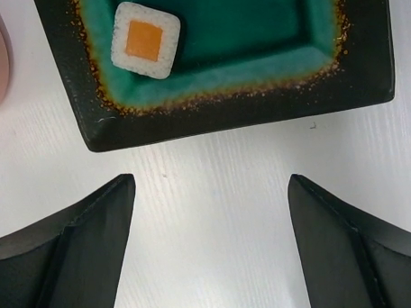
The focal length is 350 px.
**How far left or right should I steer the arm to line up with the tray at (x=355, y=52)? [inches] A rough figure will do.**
right by 3 in

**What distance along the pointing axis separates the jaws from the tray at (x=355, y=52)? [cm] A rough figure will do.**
roughly 9 cm

